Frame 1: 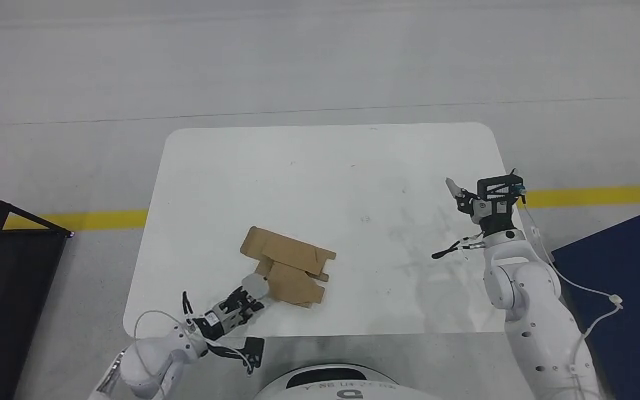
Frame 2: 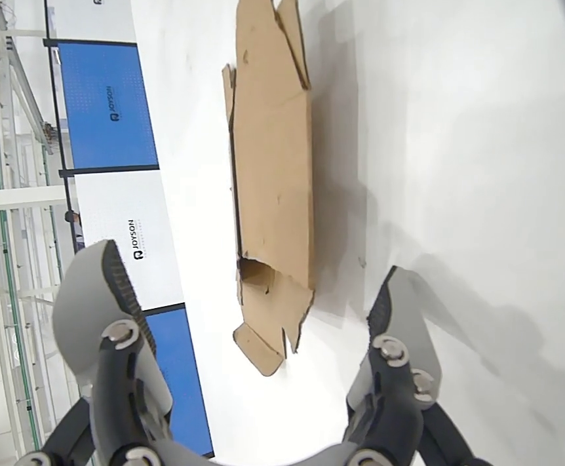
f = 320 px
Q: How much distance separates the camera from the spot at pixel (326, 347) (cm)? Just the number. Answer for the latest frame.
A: 17.8
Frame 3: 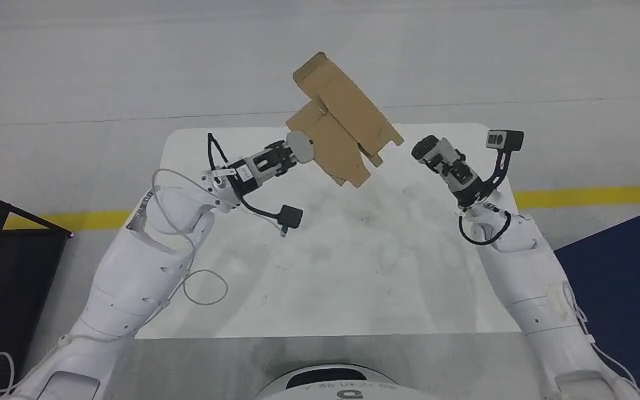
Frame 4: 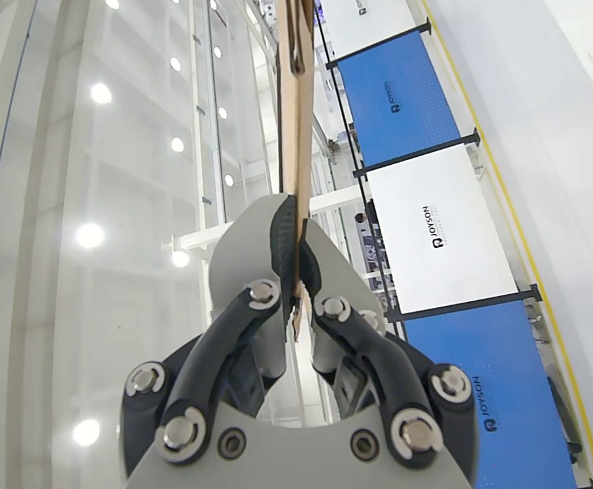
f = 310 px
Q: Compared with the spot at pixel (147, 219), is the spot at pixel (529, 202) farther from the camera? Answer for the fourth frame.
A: No
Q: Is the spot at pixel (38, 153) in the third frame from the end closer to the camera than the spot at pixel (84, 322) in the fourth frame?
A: No
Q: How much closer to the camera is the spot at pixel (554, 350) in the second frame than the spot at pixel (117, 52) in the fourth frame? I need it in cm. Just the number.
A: 500.0
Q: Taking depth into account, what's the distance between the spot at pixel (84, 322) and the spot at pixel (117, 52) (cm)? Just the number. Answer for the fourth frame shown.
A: 445.8
